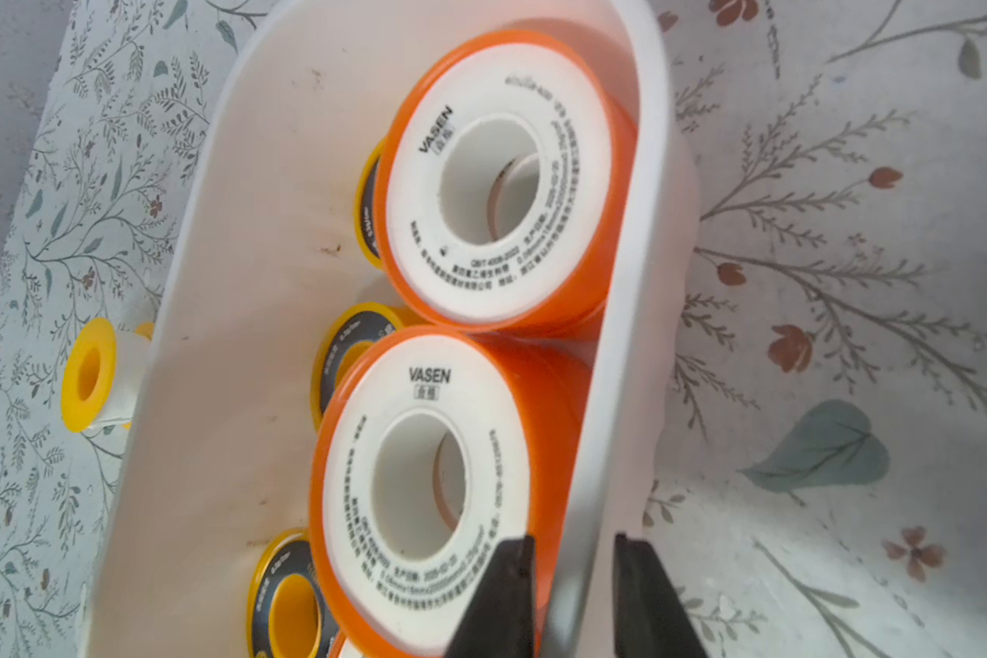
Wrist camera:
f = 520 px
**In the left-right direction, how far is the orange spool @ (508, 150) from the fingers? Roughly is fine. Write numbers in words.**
two centimetres left

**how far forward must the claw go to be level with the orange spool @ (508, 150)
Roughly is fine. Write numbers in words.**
eight centimetres

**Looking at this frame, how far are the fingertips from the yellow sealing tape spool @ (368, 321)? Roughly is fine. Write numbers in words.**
twelve centimetres

